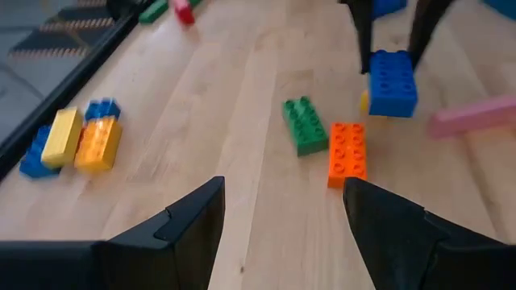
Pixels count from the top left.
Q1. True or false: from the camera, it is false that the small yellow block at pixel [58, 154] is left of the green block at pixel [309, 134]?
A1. False

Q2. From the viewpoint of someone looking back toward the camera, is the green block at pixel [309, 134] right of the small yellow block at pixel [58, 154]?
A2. No

